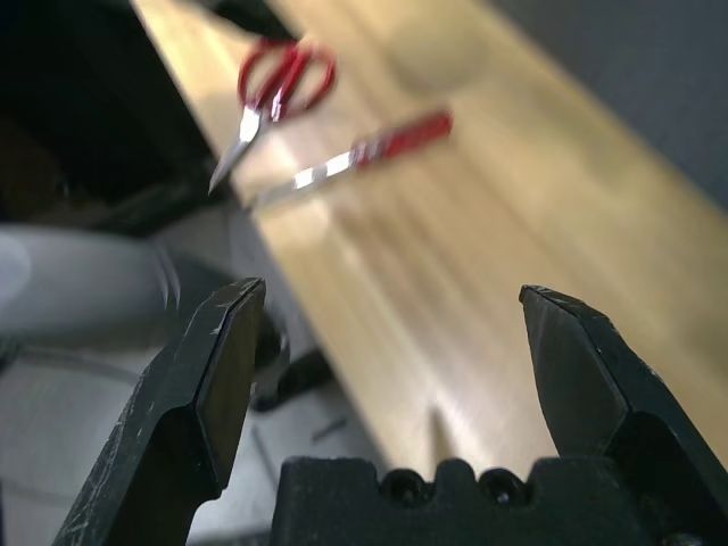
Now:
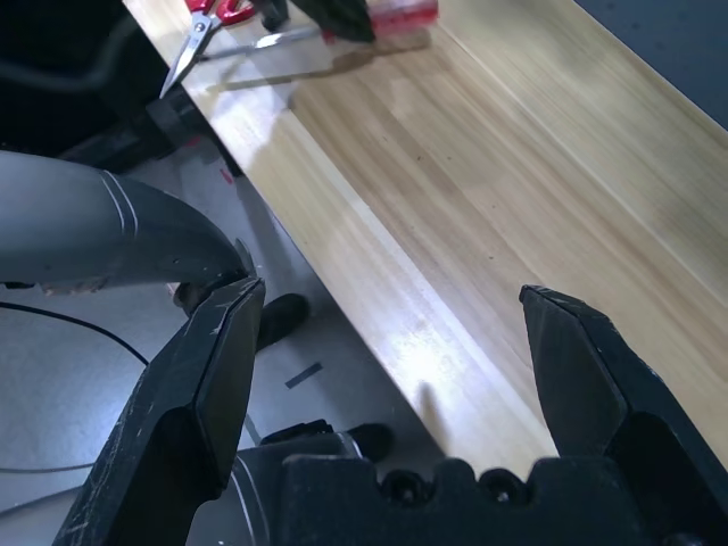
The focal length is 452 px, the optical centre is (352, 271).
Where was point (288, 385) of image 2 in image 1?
[313, 437]
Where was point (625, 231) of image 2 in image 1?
[646, 349]
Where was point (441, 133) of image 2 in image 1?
[466, 237]
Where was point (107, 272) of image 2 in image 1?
[149, 341]
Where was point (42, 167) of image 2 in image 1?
[102, 247]
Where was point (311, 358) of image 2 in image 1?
[336, 412]
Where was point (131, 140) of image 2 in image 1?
[186, 191]
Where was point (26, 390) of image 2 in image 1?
[69, 420]
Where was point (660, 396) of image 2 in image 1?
on the gripper
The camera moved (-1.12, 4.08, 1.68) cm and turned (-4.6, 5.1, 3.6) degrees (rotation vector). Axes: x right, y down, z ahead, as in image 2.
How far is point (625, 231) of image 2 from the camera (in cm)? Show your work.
Same point in image 1: (646, 349)
Lens distortion: small
Corrected for the turn = (646, 349) rotated by (4.6, -5.1, -3.6) degrees = (592, 293)
Shift in y = 293 - 231 = 62 px
Pixels from centre = 293 - 271 = 22 px
Depth = (focal length × move down - pixels from centre × move ahead) / shift = (452 × 4.08 - 22 × 1.68) / 62 = (1844.16 - 36.96) / 62 = 1807.2 / 62 = 29.1 cm
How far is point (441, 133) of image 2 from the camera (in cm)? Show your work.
Same point in image 1: (466, 237)
Lens distortion: small
Corrected for the turn = (466, 237) rotated by (4.6, -5.1, -3.6) degrees = (421, 195)
Shift in y = 195 - 133 = 62 px
Pixels from centre = 195 - 271 = -76 px
Depth = (focal length × move down - pixels from centre × move ahead) / shift = (452 × 4.08 - (-76) × 1.68) / 62 = (1844.16 - (-127.68)) / 62 = 1971.84 / 62 = 31.8 cm
